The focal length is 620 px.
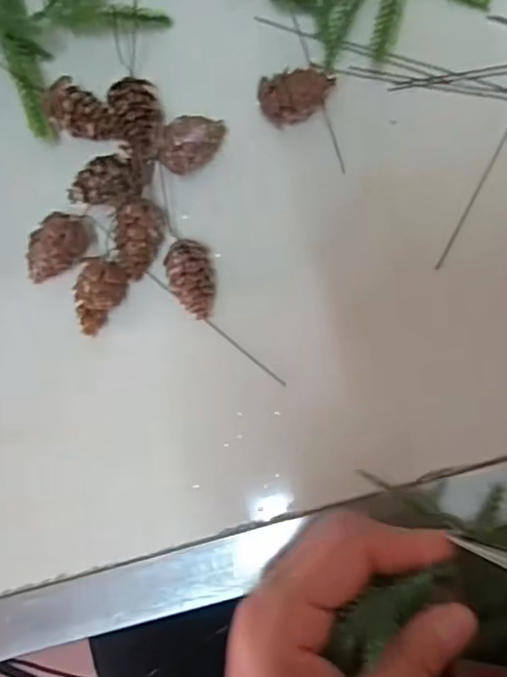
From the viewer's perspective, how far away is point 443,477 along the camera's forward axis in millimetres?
275

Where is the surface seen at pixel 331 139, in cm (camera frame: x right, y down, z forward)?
(3.8, -9.4, 30.7)

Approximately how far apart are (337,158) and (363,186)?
1.8 centimetres

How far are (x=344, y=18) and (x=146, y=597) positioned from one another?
289mm

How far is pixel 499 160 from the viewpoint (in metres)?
0.295

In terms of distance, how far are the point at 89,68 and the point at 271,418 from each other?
0.642 ft

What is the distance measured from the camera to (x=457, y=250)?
0.954 feet

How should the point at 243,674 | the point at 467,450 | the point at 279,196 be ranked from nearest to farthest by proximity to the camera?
the point at 243,674 < the point at 467,450 < the point at 279,196

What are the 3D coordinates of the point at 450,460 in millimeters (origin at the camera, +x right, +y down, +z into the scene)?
(91, 57, 277)

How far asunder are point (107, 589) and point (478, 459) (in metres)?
0.184

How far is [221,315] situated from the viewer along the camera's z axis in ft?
0.986

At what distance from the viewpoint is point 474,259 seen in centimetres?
28.9

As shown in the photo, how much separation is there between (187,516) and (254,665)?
0.105 meters

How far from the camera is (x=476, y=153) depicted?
11.69 inches

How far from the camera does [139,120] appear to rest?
0.300 m

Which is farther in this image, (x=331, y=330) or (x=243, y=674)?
(x=331, y=330)

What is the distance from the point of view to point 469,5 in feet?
1.010

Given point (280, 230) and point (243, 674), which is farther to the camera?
point (280, 230)

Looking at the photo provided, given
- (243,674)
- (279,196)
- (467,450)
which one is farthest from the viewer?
(279,196)

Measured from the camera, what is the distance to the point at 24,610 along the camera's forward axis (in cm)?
28.4

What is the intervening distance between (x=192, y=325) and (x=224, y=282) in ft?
0.085

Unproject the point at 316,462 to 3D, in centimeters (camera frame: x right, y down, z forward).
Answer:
(2.9, 5.8, 28.0)

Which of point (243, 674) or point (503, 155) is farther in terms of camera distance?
point (503, 155)
